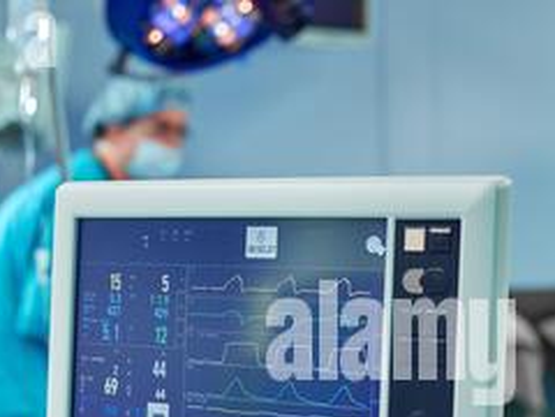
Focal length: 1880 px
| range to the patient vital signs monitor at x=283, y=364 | 65.1in |
